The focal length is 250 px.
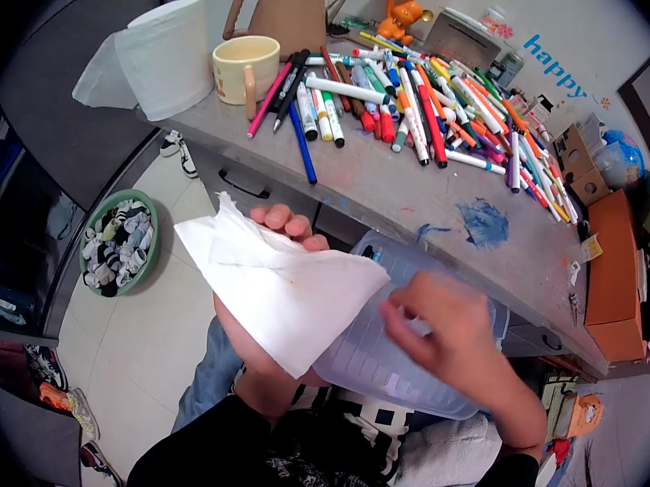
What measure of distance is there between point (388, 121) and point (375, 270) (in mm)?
218

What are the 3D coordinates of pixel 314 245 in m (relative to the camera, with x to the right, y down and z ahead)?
(-0.008, 0.002, 0.181)

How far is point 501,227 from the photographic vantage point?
0.295 meters

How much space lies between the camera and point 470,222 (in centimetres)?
28.3

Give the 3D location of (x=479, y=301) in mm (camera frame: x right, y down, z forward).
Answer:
(119, 45, 163)

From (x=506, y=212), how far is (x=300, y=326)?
0.343 meters

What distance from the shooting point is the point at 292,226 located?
173mm

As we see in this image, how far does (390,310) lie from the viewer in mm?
194

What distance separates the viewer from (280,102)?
28.5 cm

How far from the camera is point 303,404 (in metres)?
0.409

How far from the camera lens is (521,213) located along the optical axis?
0.319 meters

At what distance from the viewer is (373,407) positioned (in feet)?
1.344

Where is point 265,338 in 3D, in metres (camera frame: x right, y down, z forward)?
(-0.045, 0.070, 0.172)

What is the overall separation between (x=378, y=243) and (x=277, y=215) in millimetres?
205

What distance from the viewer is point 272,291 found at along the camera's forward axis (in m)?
0.189
